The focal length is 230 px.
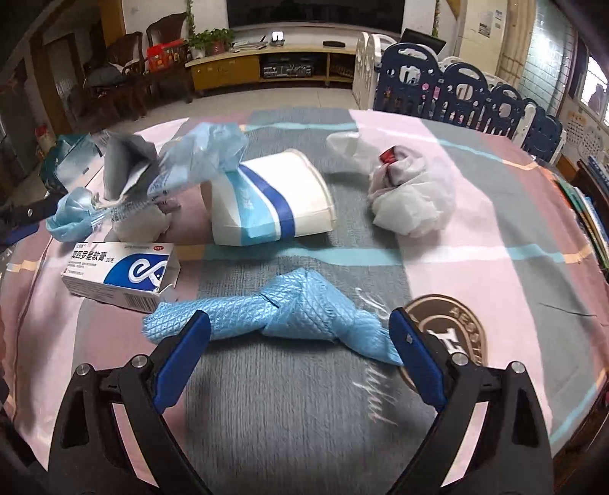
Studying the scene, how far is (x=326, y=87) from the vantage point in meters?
1.742

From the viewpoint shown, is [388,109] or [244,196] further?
[388,109]

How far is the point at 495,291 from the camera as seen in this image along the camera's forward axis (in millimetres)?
146

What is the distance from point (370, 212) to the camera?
7.67 inches

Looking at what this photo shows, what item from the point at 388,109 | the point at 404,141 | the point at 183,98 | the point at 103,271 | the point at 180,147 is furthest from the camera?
the point at 183,98

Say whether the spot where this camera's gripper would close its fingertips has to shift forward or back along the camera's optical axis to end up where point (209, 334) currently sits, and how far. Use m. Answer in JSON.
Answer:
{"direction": "back", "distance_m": 0.022}

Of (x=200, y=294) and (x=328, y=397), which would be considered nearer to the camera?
(x=328, y=397)

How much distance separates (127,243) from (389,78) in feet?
4.474

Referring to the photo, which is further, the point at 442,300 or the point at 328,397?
the point at 442,300

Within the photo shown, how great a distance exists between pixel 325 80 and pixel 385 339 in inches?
85.35

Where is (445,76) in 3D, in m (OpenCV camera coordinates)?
(0.799, -0.953, 0.859)

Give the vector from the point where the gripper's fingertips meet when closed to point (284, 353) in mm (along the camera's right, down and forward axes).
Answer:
(-12, 27, 0)

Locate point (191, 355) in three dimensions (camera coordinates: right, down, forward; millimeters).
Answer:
(-48, 46, 85)

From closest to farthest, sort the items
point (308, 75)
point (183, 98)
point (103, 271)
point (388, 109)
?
1. point (103, 271)
2. point (388, 109)
3. point (308, 75)
4. point (183, 98)

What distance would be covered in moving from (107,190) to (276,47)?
85.56 inches

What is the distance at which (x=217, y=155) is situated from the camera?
0.109m

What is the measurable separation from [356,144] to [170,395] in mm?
214

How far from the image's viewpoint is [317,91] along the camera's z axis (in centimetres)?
167.0

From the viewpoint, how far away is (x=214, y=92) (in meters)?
1.736

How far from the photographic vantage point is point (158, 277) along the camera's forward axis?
13.5 cm

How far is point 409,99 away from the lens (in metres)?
1.044

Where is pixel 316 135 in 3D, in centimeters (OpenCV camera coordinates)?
(1.8, -14.1, 27.2)

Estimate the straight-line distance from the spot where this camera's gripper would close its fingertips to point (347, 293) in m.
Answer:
0.037

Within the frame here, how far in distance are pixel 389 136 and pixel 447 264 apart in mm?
200

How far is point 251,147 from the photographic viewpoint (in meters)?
0.257

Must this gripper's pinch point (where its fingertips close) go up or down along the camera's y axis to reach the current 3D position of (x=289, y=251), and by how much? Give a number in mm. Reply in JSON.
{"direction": "up", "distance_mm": 34}

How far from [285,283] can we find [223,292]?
1.97 inches
